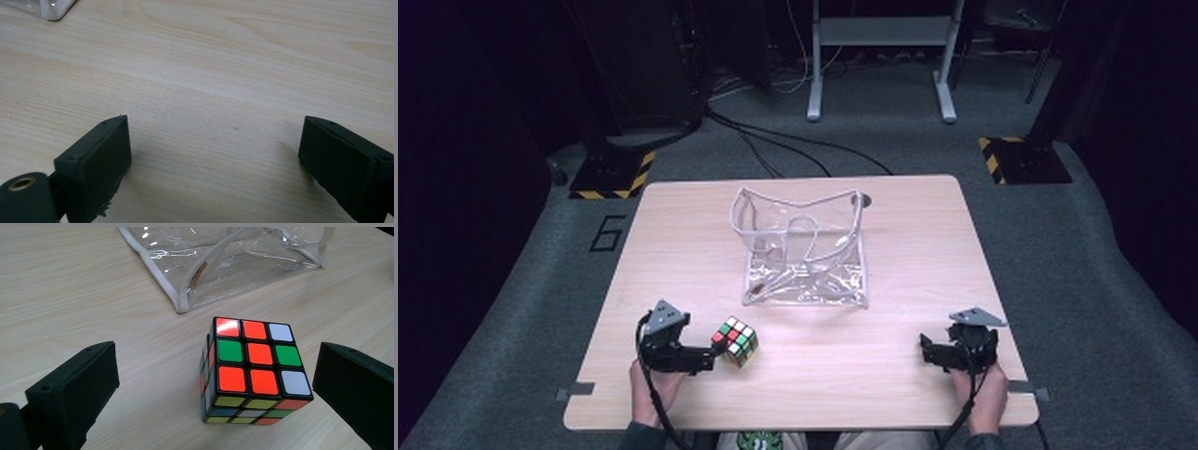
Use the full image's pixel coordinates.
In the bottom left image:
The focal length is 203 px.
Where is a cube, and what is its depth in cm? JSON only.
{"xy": [253, 368], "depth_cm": 12.0}
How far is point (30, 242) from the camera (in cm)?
25.2
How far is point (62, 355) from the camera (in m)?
0.169
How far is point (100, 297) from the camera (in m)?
0.213
